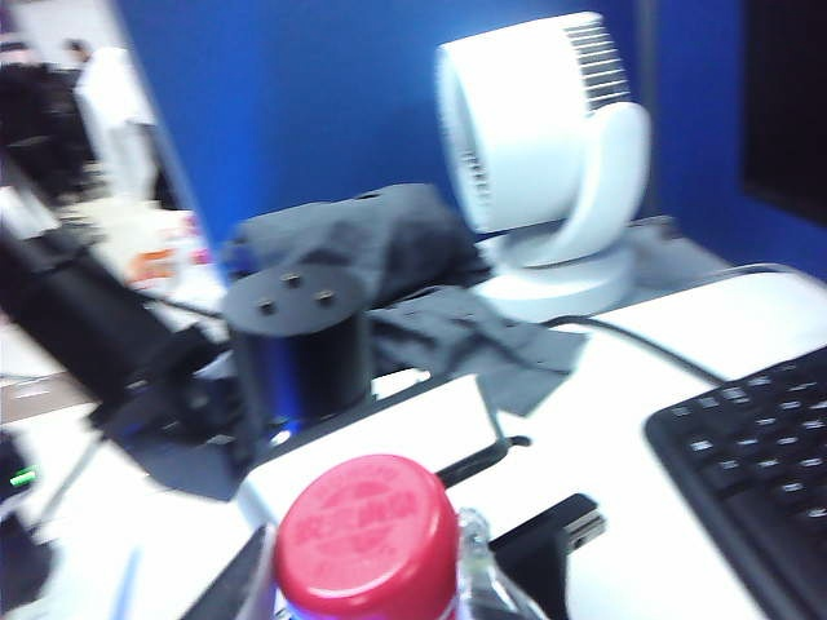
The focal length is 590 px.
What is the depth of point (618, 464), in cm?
37.2
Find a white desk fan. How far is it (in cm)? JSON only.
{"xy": [547, 136], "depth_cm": 49.8}
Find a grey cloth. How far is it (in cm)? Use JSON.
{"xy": [443, 330], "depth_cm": 48.7}
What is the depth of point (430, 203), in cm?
56.3
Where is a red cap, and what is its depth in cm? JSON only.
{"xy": [366, 543], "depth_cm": 9.2}
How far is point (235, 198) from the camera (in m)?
0.650
